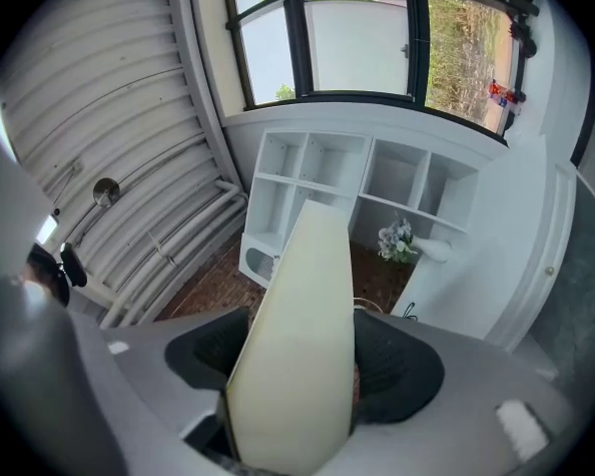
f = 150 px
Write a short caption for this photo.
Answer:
A gripper holds a long cream-colored piece in front of white shelves and a window.
Need to know the nearer one: the point seen at 300,352 or the point at 302,139.
Answer:
point seen at 300,352
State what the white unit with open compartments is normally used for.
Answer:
Storing or displaying things.
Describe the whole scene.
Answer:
A gripper with dark pads holds a long, pale, cream-colored piece in a room seen through a fisheye lens. Behind it are white shelving with open compartments, a bunch of pale flowers and a dark-framed window. Ridged pale paneling and white pipes run along the left side.
From the camera, how far is the point at 412,267 in centimetres? Number only.
Answer:
111.2
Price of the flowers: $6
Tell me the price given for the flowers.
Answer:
The flowers are priced at $6.
Roughly how far is the point at 389,221 from the point seen at 300,352 in the actual scene in centimetres? Number only.
Answer:
122.3
